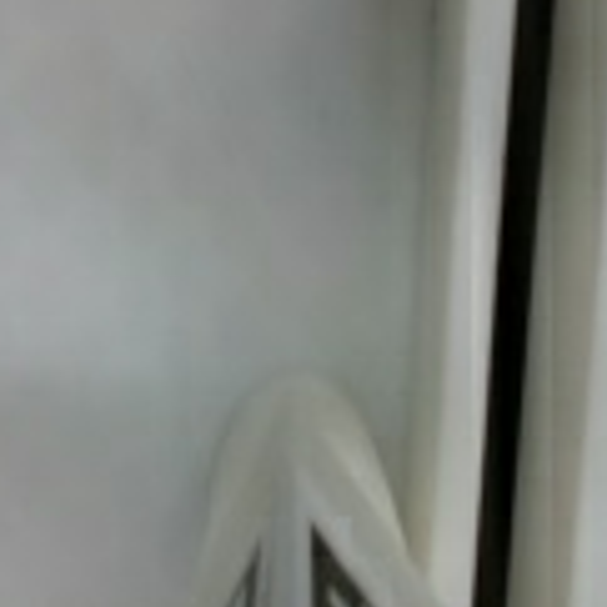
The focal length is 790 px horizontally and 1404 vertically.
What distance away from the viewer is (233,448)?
0.140 meters

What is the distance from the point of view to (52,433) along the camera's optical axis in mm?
142

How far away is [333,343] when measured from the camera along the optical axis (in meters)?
0.142

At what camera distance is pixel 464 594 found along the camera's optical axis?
0.419ft

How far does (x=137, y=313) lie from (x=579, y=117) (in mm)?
76

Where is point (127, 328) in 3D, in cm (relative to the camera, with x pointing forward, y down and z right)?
(14.1, 0.3, -3.2)

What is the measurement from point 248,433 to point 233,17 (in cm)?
4.1

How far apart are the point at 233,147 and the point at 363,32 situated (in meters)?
0.025

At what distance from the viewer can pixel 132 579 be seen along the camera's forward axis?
0.145 metres

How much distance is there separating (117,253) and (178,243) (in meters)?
0.011

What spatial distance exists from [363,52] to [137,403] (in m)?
0.053

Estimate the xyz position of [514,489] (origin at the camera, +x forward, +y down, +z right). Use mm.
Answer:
(141, 19, 37)

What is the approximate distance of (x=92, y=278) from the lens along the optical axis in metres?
0.140

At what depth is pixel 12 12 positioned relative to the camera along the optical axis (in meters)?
0.136

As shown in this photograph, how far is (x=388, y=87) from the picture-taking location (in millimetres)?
139

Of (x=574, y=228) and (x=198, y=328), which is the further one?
(x=198, y=328)

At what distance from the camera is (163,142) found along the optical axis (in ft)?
0.454

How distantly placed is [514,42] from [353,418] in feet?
0.149

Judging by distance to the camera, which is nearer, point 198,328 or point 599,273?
point 599,273

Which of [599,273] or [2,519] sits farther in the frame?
[2,519]

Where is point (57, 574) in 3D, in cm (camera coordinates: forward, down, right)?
(14.5, 2.8, -4.6)
